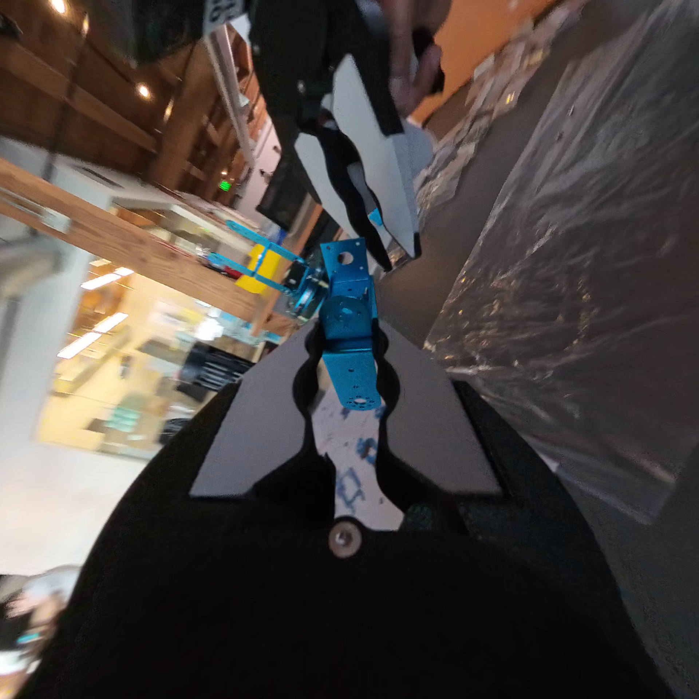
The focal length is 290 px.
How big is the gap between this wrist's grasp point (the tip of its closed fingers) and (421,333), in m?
0.14

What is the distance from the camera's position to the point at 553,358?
0.17 meters

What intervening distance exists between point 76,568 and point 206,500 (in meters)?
4.37

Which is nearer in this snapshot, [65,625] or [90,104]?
[65,625]

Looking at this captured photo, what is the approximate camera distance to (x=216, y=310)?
4.25 meters

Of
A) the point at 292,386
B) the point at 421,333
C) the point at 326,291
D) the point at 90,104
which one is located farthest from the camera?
the point at 90,104

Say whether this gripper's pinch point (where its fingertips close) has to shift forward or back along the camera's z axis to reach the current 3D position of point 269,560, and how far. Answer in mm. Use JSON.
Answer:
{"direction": "back", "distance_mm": 104}

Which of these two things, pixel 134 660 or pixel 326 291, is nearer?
pixel 134 660

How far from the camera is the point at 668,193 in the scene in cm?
15.1

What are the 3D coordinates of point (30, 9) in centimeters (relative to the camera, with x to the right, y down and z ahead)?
(-287.1, -305.8, 263.9)

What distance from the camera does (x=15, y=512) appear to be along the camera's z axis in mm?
3985

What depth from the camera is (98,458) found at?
4274 mm

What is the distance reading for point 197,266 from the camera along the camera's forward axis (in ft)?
7.97

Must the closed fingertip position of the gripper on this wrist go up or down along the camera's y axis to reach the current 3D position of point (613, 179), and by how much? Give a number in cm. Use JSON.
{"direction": "up", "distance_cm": 8.9}

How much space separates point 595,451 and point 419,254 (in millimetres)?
135

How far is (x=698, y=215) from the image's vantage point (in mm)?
137

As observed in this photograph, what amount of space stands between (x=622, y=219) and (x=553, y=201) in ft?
0.19

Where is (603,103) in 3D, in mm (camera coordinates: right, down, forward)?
(181, -175, 208)

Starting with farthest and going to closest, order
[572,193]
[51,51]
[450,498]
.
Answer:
[51,51]
[572,193]
[450,498]

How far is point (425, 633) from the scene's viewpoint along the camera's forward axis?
0.04 metres

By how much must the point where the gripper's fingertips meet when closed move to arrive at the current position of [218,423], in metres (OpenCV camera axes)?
(-0.035, 0.034, -0.074)

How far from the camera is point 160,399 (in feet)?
14.68

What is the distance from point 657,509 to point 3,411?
5690 mm

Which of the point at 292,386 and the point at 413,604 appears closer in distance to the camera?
the point at 413,604

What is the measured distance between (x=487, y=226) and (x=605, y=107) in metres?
0.10

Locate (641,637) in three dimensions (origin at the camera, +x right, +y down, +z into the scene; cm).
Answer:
(10.2, 10.1, 10.3)

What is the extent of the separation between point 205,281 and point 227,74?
15.453 feet
